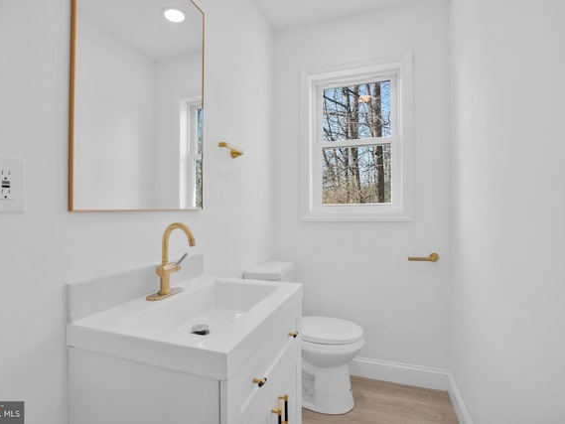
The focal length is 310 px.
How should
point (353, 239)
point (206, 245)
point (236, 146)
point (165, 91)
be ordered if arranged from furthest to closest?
point (353, 239), point (236, 146), point (206, 245), point (165, 91)

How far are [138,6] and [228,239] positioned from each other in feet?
3.78

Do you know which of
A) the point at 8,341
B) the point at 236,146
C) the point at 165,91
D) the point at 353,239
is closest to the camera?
the point at 8,341

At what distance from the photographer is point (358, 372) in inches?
87.4

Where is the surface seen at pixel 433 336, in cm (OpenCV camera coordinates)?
(99, 82, 209)

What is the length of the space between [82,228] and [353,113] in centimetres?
207

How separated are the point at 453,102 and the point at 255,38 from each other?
1364mm

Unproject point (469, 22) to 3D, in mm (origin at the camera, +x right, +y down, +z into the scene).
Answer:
(933, -951, 1593)

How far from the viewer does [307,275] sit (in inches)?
93.5

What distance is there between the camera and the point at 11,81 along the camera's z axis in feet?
2.43

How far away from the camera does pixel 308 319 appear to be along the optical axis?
2092 millimetres

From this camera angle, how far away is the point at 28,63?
78 centimetres

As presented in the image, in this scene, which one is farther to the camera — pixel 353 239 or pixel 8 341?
pixel 353 239

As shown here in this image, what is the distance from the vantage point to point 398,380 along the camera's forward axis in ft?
7.00

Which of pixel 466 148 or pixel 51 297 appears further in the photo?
pixel 466 148

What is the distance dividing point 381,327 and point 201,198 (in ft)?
5.08

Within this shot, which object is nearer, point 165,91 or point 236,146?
point 165,91

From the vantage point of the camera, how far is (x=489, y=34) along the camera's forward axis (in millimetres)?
1328

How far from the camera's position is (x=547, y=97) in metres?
0.91

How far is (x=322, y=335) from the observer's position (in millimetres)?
1812

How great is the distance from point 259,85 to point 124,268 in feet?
5.36

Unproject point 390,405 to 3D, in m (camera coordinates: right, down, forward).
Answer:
(0.64, 1.15, 1.88)

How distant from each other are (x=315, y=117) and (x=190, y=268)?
1643 mm
